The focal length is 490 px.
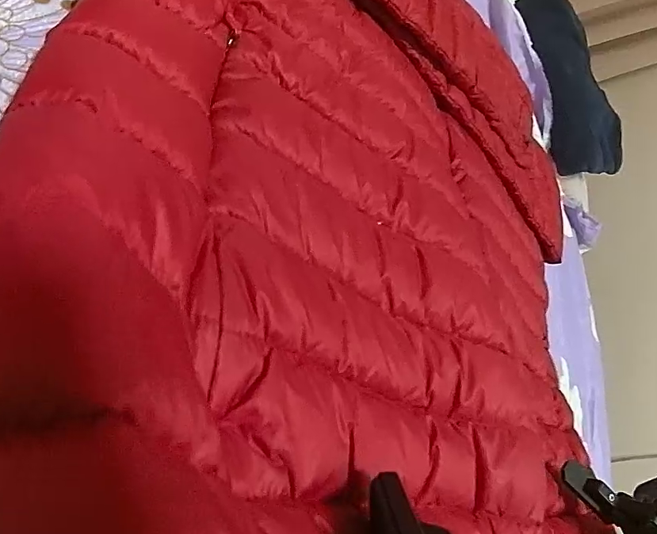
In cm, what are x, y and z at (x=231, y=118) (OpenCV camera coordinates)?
(-2.8, -4.6, 14.2)

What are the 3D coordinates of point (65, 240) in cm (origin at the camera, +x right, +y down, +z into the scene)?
(-4.7, -0.7, 7.9)

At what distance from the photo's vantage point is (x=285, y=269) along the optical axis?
0.127 m

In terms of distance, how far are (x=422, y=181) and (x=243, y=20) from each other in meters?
0.102

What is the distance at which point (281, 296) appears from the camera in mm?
121

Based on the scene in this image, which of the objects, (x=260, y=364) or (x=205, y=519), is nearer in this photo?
(x=205, y=519)

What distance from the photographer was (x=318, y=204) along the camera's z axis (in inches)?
5.97

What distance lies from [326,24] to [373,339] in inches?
5.89

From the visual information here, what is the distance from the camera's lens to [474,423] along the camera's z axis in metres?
0.167

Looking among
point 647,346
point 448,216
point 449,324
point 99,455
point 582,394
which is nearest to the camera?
point 99,455

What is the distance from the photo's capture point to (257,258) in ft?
0.400

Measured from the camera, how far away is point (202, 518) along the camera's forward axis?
64mm

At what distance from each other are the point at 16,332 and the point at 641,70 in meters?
1.900

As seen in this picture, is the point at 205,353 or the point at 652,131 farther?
the point at 652,131

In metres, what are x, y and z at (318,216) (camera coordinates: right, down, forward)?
(-0.003, -0.015, 0.148)

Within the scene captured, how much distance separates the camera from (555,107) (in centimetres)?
65.4

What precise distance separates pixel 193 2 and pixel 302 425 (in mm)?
139

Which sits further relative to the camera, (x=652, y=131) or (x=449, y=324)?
(x=652, y=131)

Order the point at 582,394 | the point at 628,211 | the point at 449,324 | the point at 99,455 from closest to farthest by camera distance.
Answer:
the point at 99,455
the point at 449,324
the point at 582,394
the point at 628,211

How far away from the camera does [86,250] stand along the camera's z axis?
81 millimetres

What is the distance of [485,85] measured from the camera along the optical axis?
1.118 ft

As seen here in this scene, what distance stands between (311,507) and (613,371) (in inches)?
47.48

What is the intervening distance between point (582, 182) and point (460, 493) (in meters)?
0.832
